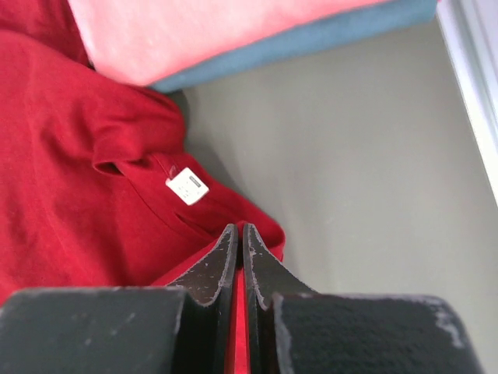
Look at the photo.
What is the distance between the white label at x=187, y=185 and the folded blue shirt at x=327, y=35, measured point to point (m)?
Looks like 0.141 m.
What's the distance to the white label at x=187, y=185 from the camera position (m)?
About 0.222 m from the camera.
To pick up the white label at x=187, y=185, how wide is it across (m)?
I'd put it at 0.025 m.
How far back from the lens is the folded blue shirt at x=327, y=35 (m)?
Its depth is about 0.204 m.
